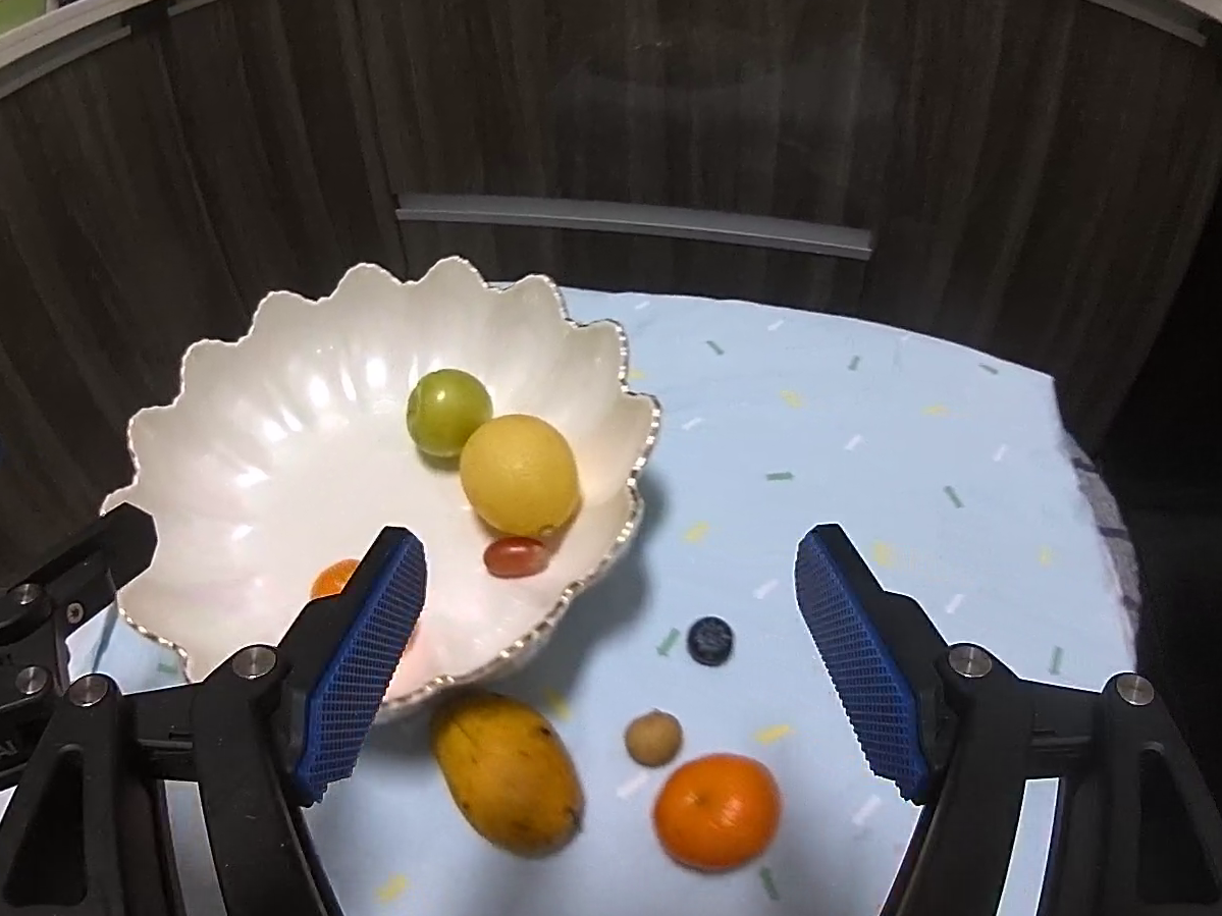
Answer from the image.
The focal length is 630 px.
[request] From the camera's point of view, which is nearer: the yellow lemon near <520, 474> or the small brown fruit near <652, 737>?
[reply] The small brown fruit
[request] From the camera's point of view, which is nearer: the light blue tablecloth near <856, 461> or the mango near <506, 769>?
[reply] The mango
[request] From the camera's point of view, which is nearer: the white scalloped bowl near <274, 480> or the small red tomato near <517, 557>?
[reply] The small red tomato
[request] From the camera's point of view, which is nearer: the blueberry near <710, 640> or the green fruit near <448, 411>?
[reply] The blueberry
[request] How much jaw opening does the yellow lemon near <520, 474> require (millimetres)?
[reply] 54 mm
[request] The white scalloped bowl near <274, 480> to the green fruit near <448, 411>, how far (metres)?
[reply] 0.124 m
